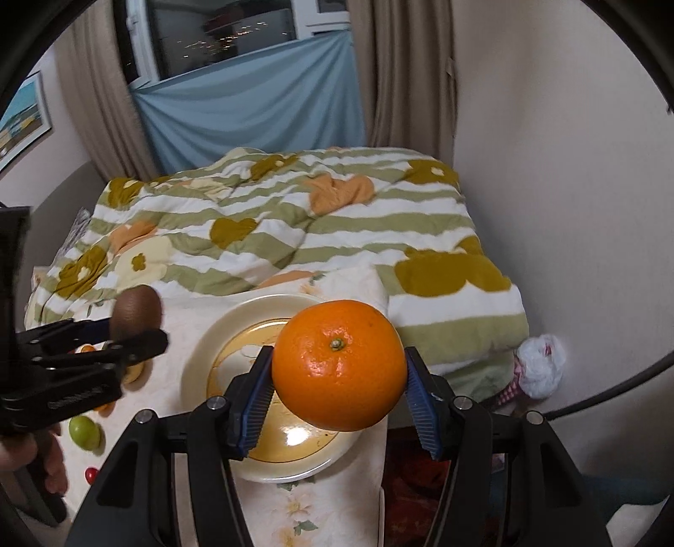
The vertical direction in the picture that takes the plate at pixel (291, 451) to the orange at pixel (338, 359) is up.
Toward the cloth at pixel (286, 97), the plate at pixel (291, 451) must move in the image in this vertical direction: up.
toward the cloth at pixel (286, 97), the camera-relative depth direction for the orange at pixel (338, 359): farther
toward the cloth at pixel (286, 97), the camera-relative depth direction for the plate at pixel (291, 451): farther
